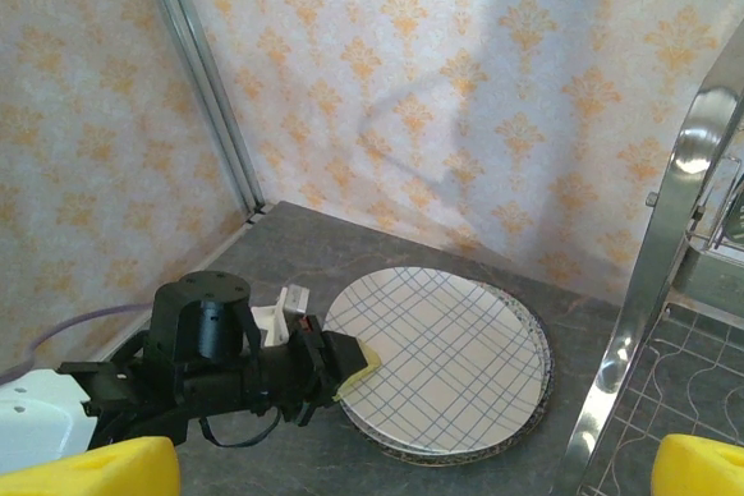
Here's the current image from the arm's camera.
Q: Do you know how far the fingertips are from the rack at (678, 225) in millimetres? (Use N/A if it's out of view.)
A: The fingertips are 237 millimetres from the rack at (678, 225).
